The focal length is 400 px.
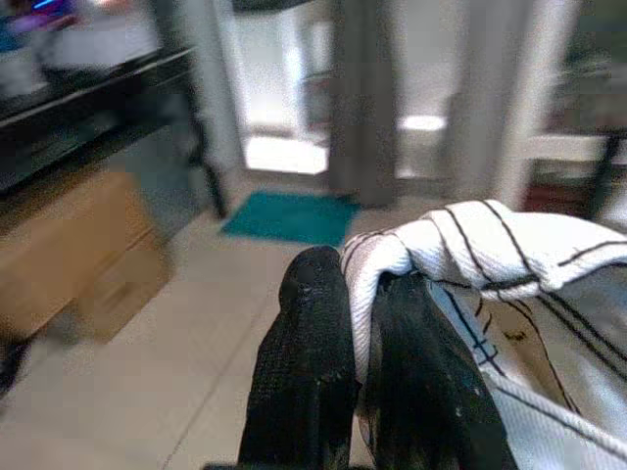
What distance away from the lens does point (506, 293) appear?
0.073 metres

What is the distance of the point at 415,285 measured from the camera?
0.236 feet

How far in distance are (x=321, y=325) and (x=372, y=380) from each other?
0.046 ft

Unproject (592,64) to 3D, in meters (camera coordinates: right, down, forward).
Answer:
(0.632, -0.396, 0.916)

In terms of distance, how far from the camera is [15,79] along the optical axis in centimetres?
88.2

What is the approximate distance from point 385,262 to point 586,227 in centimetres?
4.2

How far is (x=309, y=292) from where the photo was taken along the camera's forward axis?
0.070 m

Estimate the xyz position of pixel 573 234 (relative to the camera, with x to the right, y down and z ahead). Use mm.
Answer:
(48, 0, 74)

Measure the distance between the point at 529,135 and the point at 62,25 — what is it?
1.151 m

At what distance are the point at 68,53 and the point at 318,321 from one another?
119.3 cm

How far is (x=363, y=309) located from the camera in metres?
0.071

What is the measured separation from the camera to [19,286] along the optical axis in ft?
2.843

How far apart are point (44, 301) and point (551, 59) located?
4.171 feet

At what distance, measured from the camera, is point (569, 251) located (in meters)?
0.071

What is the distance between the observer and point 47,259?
2.975 feet

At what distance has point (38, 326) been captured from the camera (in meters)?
0.910

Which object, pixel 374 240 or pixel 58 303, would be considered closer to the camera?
pixel 374 240

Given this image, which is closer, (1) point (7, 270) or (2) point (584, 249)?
(2) point (584, 249)

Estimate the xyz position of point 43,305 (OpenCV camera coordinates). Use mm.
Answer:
(-629, 161, 912)

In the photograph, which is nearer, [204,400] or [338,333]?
[338,333]
